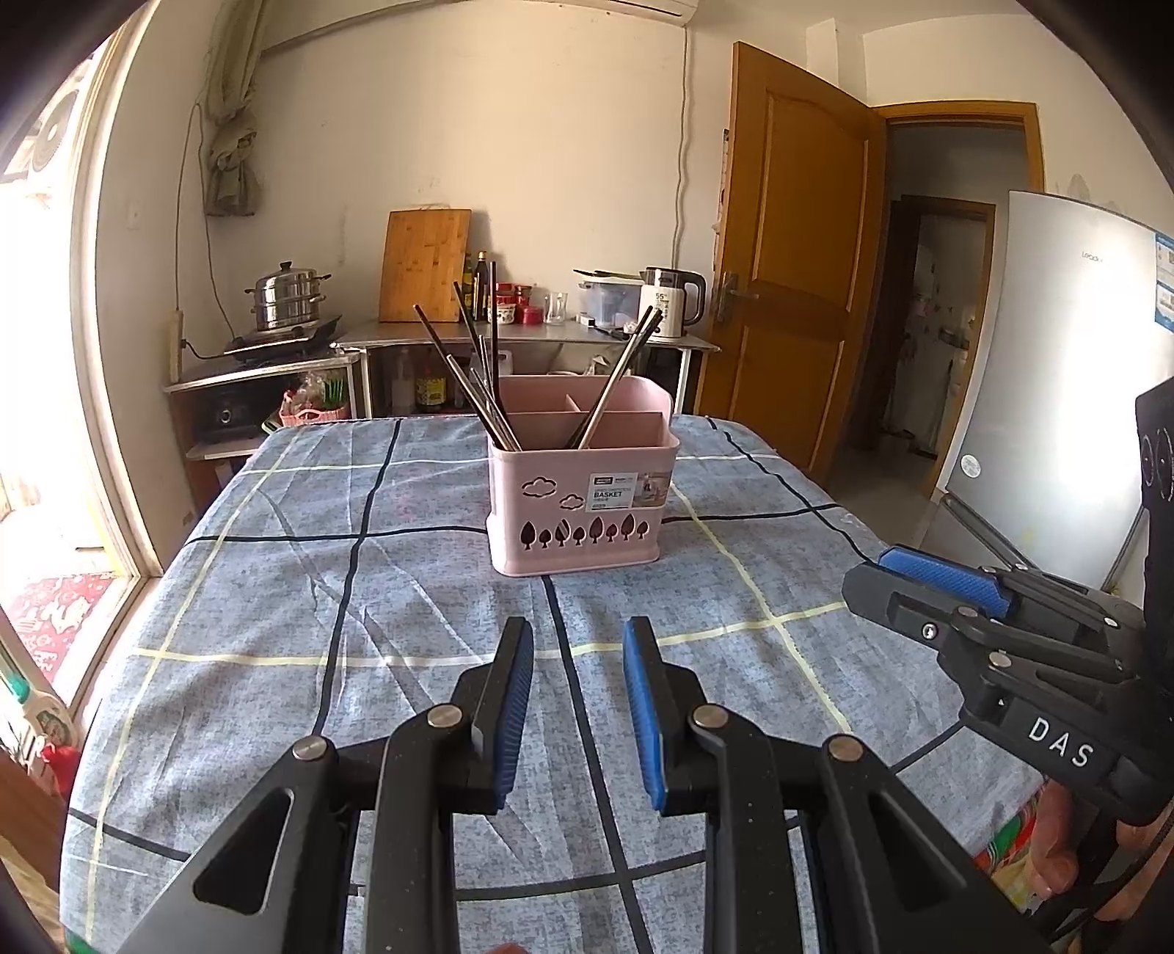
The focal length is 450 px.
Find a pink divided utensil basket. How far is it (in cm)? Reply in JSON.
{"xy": [564, 511], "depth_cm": 35.2}
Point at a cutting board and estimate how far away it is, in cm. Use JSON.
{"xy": [425, 240], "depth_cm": 134.2}
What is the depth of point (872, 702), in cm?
26.0
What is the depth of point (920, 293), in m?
2.430
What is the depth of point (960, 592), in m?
0.123
